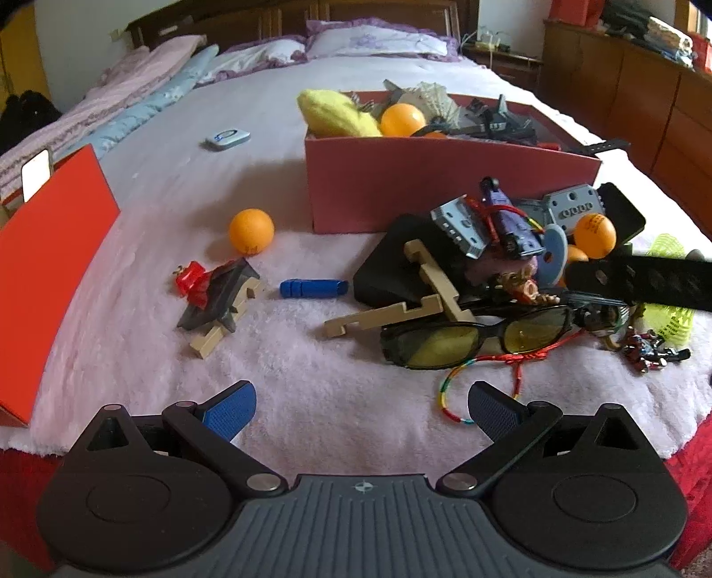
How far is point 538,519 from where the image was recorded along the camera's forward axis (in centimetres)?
4.5

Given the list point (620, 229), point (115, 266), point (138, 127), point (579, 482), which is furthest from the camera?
point (138, 127)

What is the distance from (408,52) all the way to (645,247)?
4.485 feet

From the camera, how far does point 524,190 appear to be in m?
0.261

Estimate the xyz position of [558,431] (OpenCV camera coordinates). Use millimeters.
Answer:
(54, 35, 77)

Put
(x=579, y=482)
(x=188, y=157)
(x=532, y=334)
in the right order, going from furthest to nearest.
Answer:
(x=188, y=157)
(x=532, y=334)
(x=579, y=482)

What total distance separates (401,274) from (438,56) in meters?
1.412

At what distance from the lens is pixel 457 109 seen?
0.886ft

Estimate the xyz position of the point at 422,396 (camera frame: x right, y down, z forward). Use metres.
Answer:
(0.035, 0.055, 0.194)

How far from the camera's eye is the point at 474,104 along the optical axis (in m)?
0.226

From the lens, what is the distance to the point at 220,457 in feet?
0.217

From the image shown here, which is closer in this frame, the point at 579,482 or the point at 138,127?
the point at 579,482

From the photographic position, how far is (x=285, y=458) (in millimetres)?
168

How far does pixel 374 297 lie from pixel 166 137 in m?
0.696

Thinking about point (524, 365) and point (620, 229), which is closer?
point (524, 365)

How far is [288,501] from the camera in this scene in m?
0.054

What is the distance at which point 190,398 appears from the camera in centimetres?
19.1

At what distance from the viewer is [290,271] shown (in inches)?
10.50

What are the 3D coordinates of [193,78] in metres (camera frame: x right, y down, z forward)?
(-0.744, -0.991, 1.059)

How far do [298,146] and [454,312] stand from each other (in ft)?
1.218

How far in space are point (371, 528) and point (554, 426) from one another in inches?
2.35

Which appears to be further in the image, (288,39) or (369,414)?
(288,39)

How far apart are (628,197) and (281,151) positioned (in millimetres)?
524
